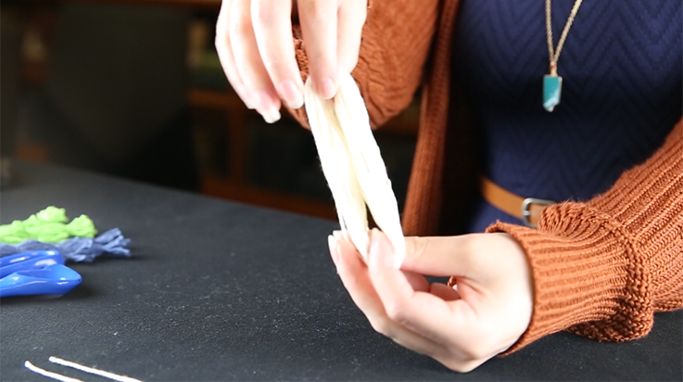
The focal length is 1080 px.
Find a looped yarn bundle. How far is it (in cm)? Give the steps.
Location: (354, 165)
Endpoints: (309, 80), (397, 267)
Size in pixels = sqrt((397 - 309)**2 + (267 - 80)**2) = 207 px
Physical size ~ 12.5 cm
Distance from the camera = focal length * physical size / size in pixels = 1080 * 12.5 / 207 = 65.2 cm
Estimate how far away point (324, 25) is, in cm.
62.9
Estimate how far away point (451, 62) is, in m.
0.935
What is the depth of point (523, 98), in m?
0.883
